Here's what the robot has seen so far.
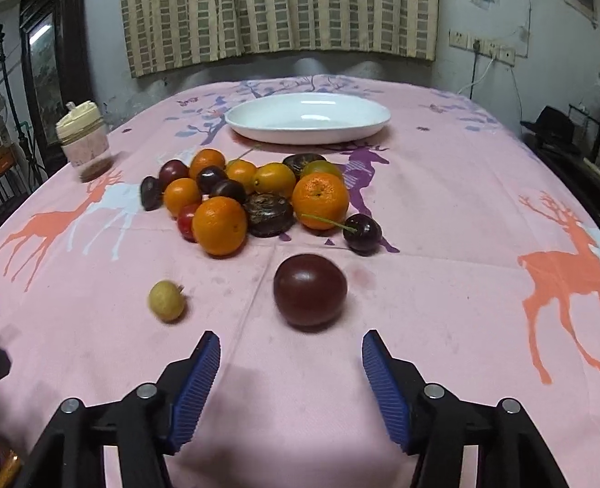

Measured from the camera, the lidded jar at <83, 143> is 0.318 m away.
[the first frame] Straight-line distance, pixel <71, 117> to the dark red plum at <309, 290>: 0.457 m.
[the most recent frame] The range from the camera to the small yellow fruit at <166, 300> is 0.157 m.
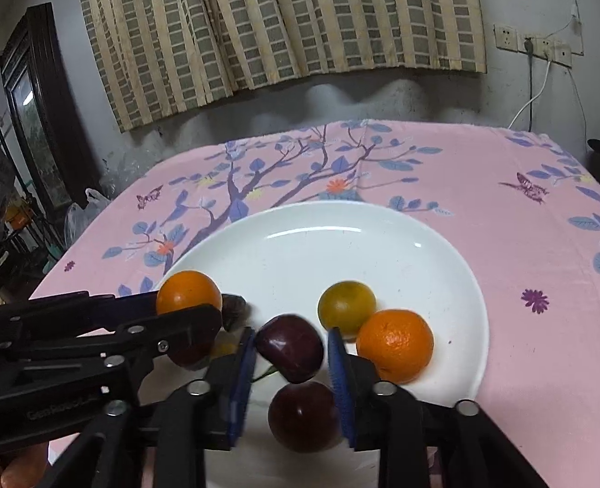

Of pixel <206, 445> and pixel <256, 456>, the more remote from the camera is pixel <256, 456>.
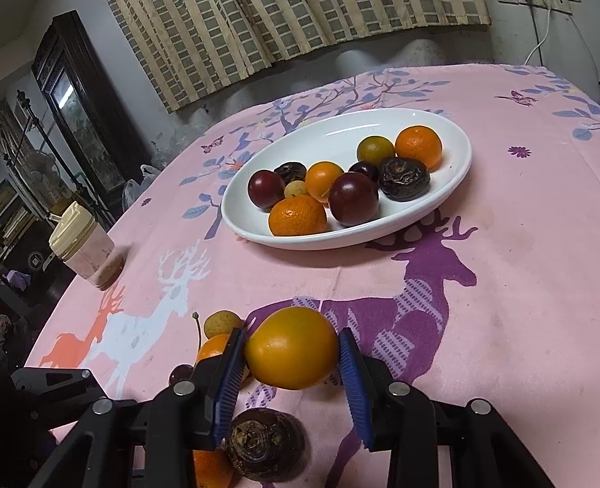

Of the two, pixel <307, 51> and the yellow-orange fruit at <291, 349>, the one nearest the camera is the yellow-orange fruit at <291, 349>.
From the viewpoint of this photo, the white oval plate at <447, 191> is 0.171 m away.
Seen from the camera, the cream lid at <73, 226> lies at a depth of 0.288 m.
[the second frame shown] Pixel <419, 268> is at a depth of 0.208 m.
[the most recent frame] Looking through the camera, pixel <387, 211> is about 0.221 m away.
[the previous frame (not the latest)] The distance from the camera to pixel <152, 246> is 0.340 m.
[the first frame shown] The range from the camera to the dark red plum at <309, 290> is 0.143 m.
